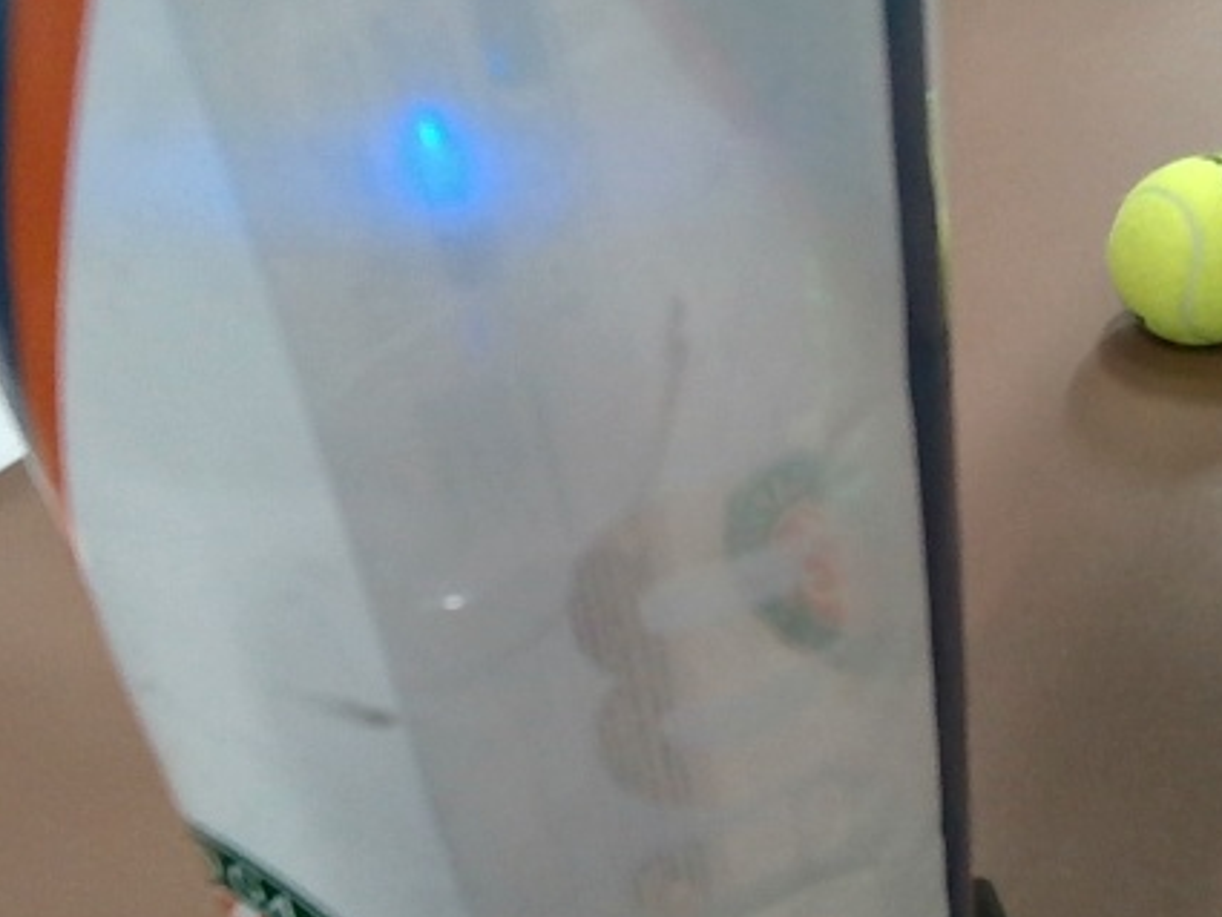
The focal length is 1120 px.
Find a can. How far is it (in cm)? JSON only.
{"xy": [495, 504], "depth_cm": 6.5}
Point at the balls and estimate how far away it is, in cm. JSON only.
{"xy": [1209, 251], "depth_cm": 37.4}
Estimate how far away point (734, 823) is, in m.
0.078
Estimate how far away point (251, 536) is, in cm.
6.5
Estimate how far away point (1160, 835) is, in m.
0.260
